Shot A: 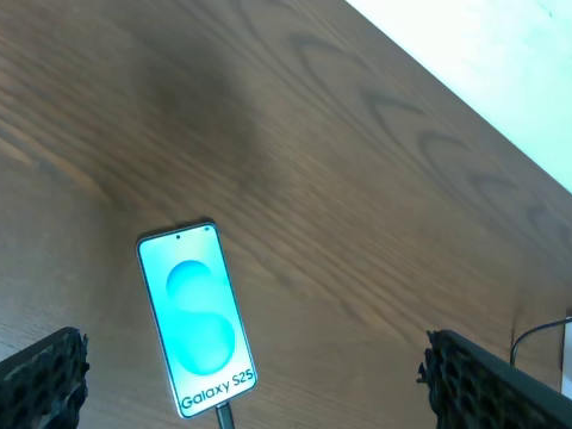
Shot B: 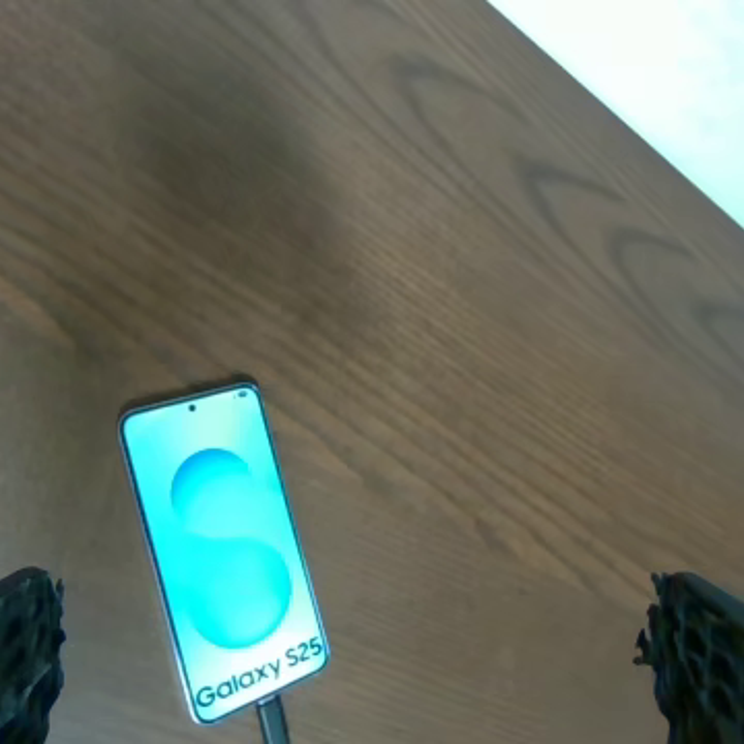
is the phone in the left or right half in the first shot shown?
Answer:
Left.
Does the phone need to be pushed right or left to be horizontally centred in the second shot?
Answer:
Right.
